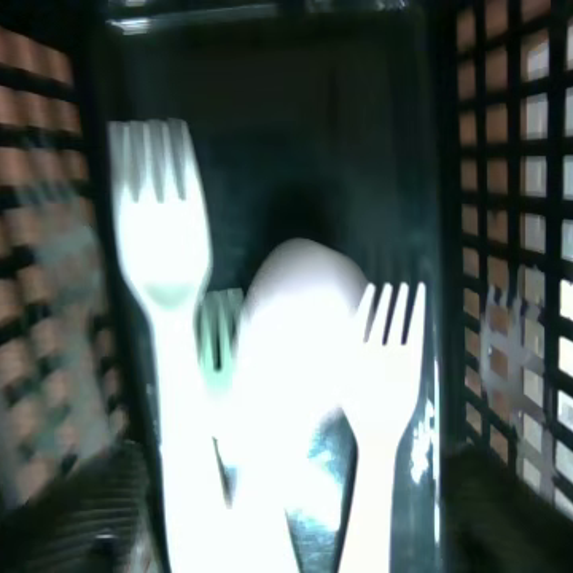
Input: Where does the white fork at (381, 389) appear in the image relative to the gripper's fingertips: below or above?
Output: Above
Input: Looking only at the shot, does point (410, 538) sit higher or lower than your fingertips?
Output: Lower
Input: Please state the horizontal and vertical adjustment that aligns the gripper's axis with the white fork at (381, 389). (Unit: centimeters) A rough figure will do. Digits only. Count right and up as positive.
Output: [3, -3]
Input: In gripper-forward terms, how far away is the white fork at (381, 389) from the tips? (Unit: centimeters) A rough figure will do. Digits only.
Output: 7
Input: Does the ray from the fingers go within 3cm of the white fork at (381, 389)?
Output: No
